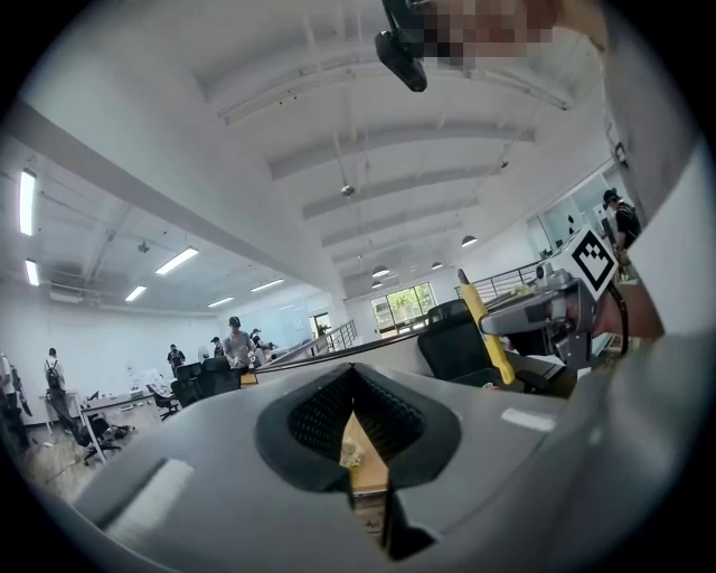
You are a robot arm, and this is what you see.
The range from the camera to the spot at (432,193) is 4.31 meters.
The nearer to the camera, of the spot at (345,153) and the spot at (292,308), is the spot at (345,153).
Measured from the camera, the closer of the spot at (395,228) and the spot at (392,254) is the spot at (395,228).
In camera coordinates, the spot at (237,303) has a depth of 5.81 meters.
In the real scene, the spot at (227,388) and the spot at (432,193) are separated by 6.01 meters, point to point.
